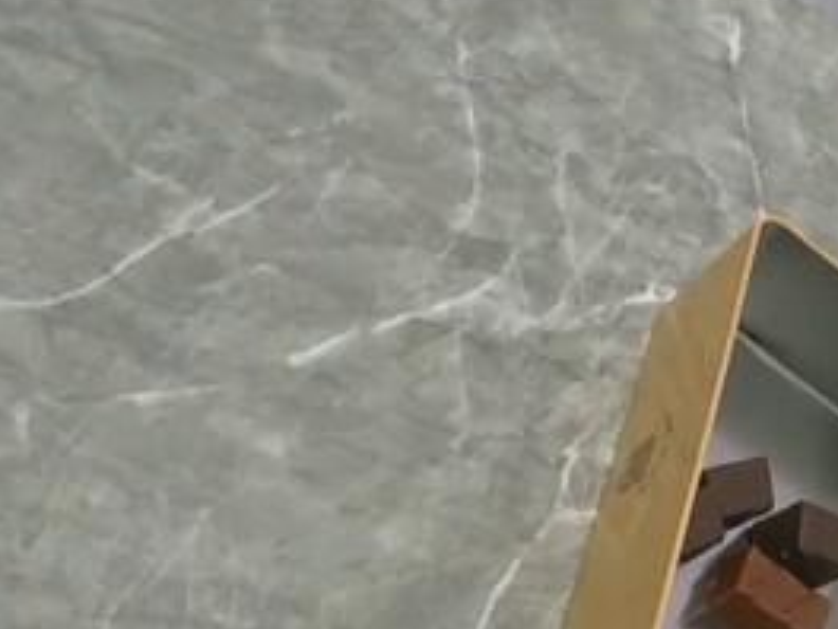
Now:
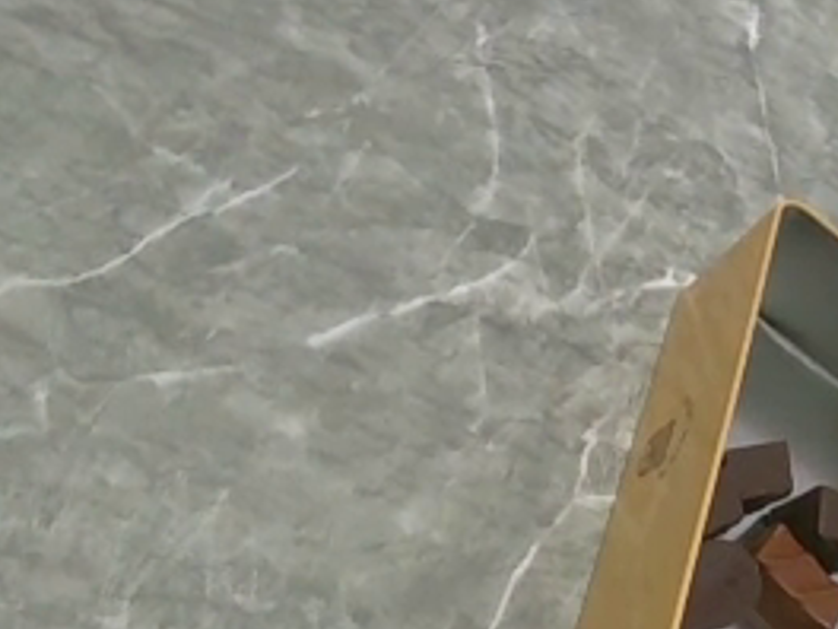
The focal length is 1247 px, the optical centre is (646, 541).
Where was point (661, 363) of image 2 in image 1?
[642, 379]
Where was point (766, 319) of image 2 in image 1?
[747, 333]
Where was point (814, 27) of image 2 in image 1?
[795, 40]
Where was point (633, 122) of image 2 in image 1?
[614, 137]
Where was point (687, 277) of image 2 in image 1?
[668, 292]
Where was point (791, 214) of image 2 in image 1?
[771, 230]
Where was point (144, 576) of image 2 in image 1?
[124, 596]
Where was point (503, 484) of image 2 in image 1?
[484, 500]
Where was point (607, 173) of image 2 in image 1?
[589, 188]
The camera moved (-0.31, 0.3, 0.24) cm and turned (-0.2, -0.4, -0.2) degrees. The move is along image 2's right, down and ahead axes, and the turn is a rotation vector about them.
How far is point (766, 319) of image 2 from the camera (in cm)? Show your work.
Match in image 1: (747, 333)
Lens distortion: small
Without the rotation = (747, 333) rotated by (0.2, 0.4, 0.2) degrees = (757, 329)
Disparity in y = 329 − 319 = 10 px
Pixels from centre = 329 − 541 = -212 px
Depth = (focal length × move down − pixels from centre × move ahead) ÷ disparity = (1247 × 0.3 − (-212) × 0.24) ÷ 10 = (374.1 − (-50.88)) ÷ 10 = 424.98 ÷ 10 = 42.5 cm
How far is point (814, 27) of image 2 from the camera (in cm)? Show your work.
Match in image 1: (795, 40)
Lens distortion: small
Without the rotation = (795, 40) rotated by (0.2, 0.4, 0.2) degrees = (806, 35)
Disparity in x = 806 − 814 = -8 px, too small to triangulate
Depth by eye ≈ 55.7 cm
